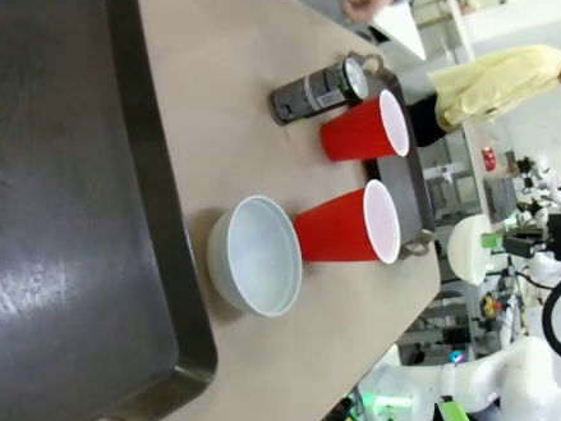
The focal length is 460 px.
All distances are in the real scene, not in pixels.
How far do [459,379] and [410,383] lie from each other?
113mm

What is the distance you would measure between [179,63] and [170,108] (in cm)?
5.5

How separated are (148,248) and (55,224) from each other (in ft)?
0.291

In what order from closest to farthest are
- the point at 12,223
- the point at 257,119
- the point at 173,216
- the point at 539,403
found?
the point at 12,223
the point at 173,216
the point at 257,119
the point at 539,403

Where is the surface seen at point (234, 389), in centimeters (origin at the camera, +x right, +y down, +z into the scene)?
(-4.4, 16.8, 41.4)

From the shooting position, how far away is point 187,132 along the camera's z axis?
1.420ft

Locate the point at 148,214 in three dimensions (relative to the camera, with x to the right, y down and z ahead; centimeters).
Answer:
(-10.9, 0.2, 37.4)

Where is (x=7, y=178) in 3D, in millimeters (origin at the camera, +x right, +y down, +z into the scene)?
(-184, -25, 275)

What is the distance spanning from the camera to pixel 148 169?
1.220 ft

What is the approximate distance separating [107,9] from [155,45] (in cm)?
6.0

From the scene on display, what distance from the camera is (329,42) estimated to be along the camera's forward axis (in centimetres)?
76.4

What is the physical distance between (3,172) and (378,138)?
434 millimetres

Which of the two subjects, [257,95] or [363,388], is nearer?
[257,95]

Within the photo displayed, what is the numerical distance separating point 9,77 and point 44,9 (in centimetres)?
7.4

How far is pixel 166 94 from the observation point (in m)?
0.418

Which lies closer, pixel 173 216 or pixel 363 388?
pixel 173 216

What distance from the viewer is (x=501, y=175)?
1935mm

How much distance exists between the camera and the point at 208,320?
0.370m

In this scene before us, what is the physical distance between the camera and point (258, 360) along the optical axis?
453 mm

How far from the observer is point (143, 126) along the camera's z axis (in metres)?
0.371

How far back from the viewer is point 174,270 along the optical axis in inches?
14.67

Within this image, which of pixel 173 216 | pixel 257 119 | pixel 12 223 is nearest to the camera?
pixel 12 223

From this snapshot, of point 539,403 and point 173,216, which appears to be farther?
point 539,403
